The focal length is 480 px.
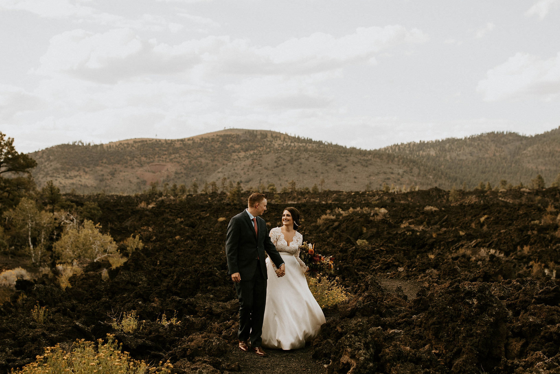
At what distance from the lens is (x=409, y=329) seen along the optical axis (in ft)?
20.4

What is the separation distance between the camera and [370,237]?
16565mm

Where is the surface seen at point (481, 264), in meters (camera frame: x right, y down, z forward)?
(4.92, 1.90, 11.57)

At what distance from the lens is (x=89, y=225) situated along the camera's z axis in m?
17.3

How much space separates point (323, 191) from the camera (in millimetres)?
48181

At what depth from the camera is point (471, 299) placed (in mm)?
5968

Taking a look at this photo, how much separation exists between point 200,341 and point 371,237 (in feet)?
36.2

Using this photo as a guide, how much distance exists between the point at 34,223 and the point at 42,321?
11530 millimetres

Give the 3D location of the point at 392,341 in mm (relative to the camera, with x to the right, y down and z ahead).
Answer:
(1418, 1956, 5922)

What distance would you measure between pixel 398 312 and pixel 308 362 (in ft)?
6.71

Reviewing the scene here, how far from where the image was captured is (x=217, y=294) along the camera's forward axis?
9862 millimetres

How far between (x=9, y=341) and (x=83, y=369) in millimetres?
2842

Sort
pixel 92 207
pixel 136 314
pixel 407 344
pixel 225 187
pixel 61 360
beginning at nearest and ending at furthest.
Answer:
pixel 61 360, pixel 407 344, pixel 136 314, pixel 92 207, pixel 225 187

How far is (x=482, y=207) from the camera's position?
2025cm

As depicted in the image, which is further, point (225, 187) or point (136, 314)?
point (225, 187)

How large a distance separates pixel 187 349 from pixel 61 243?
11903 mm

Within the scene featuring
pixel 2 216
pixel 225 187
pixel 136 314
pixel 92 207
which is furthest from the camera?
pixel 225 187

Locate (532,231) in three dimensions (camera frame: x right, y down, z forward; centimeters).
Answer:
(731, 131, 1377)

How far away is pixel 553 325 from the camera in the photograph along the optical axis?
17.0 feet

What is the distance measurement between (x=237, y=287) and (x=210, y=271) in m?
5.14

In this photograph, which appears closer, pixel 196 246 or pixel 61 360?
pixel 61 360

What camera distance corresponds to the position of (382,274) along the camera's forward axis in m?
12.4
